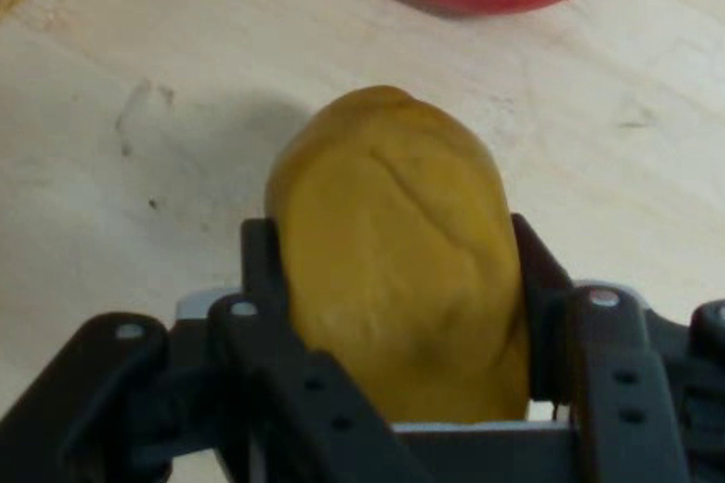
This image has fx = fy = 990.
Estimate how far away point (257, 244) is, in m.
0.18
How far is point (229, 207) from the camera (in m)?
0.26
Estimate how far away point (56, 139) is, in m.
0.26
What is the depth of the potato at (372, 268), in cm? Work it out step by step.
True size ~ 4.1 cm
Edge pixels: (288, 287), (515, 237)
Size in the image = sqrt((515 - 288)**2 + (287 - 237)**2) = 232 px
Depth = focal length * true size / size in the image = 990 * 4.1 / 232 = 17.5 cm
